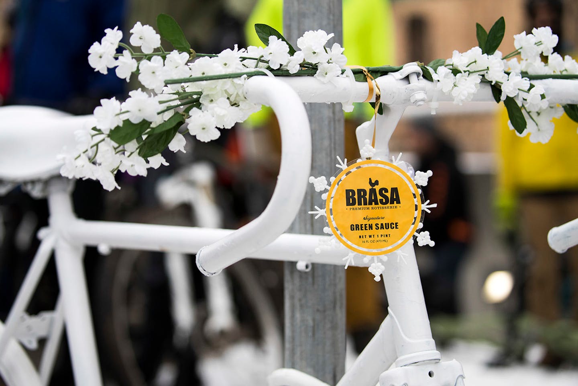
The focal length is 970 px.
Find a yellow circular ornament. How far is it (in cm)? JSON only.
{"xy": [373, 207], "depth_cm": 91.4}
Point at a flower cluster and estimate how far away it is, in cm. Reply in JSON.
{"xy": [181, 96], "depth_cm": 93.3}
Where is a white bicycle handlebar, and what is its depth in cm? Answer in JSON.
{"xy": [285, 179], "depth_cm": 83.3}
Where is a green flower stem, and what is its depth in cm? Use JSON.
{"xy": [275, 72], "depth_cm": 94.5}
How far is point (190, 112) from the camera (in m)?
0.930
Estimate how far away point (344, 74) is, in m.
0.944
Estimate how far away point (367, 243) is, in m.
0.914
